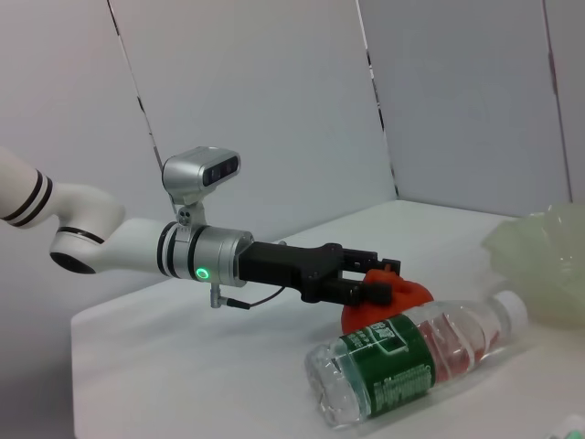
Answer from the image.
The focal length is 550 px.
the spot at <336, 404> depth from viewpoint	393 millimeters.
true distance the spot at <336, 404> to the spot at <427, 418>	66 millimeters.
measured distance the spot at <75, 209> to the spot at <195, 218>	124 millimeters.
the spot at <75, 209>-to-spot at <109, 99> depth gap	253 millimeters.
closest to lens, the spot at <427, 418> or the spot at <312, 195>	The spot at <427, 418>.
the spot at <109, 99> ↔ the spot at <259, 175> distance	257 millimeters.
